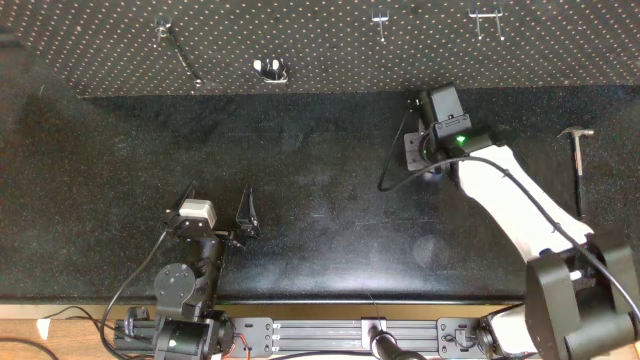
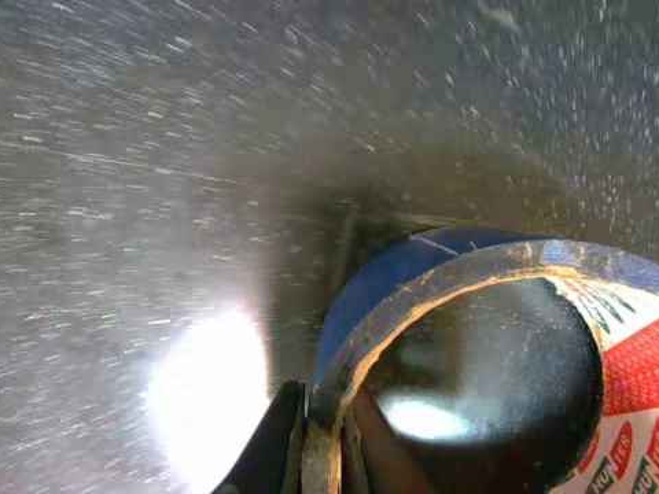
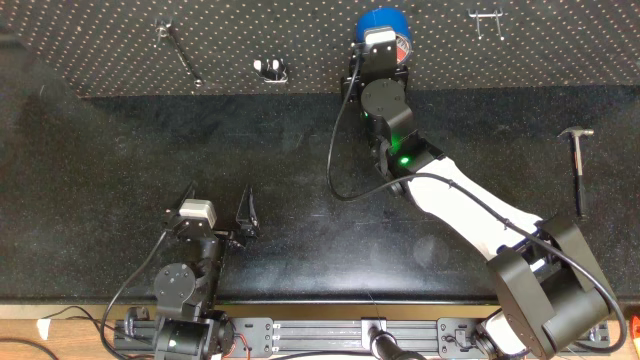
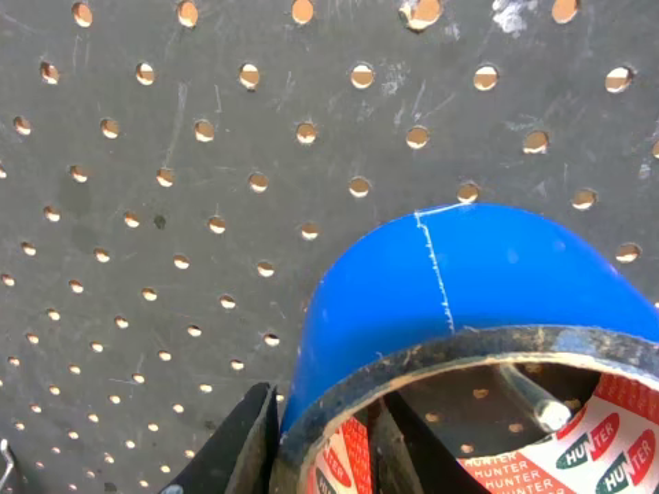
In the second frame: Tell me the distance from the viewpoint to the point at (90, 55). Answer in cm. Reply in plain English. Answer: Roughly 13.5 centimetres.
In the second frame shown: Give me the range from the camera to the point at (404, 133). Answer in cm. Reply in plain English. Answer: It's roughly 13.0 centimetres from the lens.
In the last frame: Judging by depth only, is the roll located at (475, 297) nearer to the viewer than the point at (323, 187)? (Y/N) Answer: Y
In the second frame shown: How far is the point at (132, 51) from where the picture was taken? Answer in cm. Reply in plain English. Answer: 13.4 centimetres.
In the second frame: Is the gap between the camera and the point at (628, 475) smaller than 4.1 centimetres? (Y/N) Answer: N
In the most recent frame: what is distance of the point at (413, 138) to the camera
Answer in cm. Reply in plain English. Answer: Looks like 10.9 centimetres.
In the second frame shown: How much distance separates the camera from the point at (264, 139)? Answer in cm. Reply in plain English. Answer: The point at (264, 139) sits about 13.3 centimetres away.
